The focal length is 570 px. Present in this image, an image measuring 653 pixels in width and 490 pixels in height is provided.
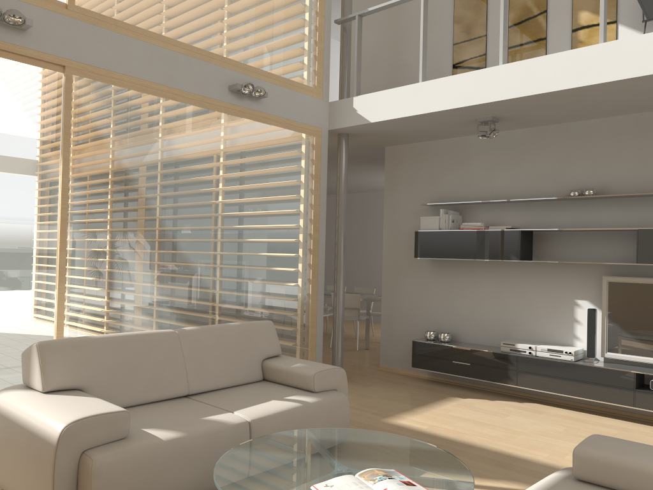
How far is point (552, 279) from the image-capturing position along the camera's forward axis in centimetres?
550

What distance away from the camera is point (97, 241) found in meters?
4.17

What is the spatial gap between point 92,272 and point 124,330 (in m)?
0.52

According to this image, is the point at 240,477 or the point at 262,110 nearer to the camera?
the point at 240,477

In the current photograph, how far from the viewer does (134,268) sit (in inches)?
173

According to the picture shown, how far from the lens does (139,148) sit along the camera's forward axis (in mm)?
4417

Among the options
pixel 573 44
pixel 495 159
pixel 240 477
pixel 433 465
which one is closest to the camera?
pixel 240 477

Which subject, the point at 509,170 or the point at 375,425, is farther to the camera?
the point at 509,170

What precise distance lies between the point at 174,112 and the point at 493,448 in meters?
3.59

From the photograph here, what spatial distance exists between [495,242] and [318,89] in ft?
7.87

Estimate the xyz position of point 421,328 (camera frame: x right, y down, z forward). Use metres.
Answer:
(1.09, 0.95, 6.47)

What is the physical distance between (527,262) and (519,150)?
1.14 metres

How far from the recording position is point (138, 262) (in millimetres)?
4412

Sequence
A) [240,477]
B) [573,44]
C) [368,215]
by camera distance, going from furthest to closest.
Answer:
[368,215], [573,44], [240,477]

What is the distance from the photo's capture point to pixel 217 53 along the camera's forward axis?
496cm

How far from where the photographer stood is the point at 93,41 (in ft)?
13.6

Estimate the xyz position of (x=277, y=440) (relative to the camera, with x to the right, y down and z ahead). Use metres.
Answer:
(-0.26, 1.04, 3.01)

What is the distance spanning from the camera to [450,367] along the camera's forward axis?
588cm

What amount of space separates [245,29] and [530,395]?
175 inches

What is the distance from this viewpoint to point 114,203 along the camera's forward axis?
427 cm

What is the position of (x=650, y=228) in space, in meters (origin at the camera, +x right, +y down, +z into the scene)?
(2.68, -0.14, 4.68)

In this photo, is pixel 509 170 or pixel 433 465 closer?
pixel 433 465

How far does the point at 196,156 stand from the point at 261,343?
172 cm
